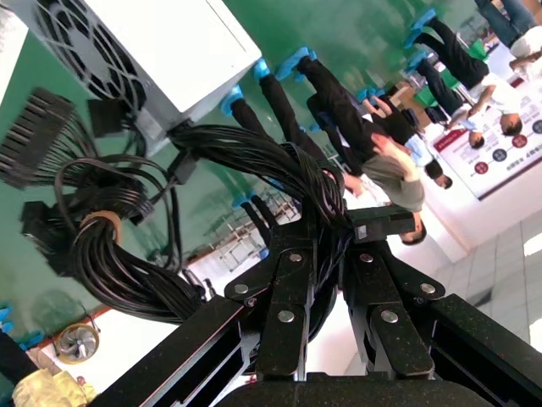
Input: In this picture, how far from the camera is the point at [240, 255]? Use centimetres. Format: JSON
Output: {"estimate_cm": 522.5}
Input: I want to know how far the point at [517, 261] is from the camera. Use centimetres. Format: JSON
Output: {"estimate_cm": 477.7}
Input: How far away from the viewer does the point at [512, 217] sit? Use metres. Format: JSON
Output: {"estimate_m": 5.770}
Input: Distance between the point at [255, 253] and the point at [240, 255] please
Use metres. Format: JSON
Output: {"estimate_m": 0.213}
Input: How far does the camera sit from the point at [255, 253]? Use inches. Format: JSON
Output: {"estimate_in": 206.0}
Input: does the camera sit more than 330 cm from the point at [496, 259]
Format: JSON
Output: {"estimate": true}
